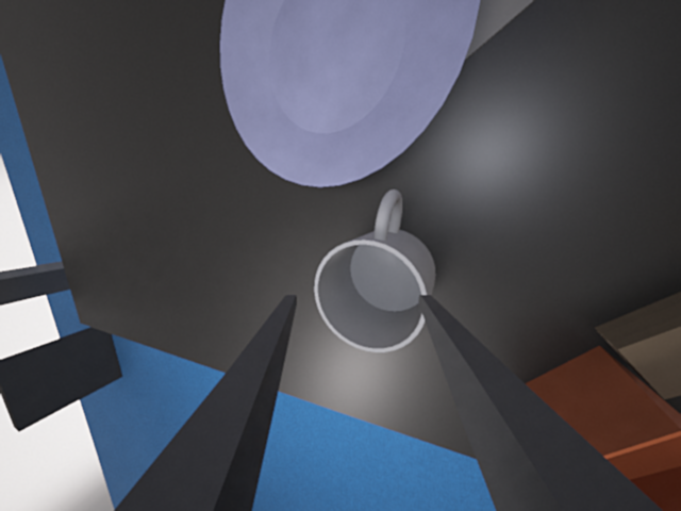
The camera's distance to point [278, 34] comes out to 24.2 centimeters.
When the plate @ [338, 79] and the bin @ [619, 422] are compared by camera distance, the farther is the plate.
Between point [517, 268] and the mug @ [377, 283], the one lying at greater depth is the mug @ [377, 283].
Along the camera's viewing axis, point [66, 15] is 38.9 centimeters out.
The distance of the mug @ [377, 283] from point [413, 492] is about 156.0 centimeters.
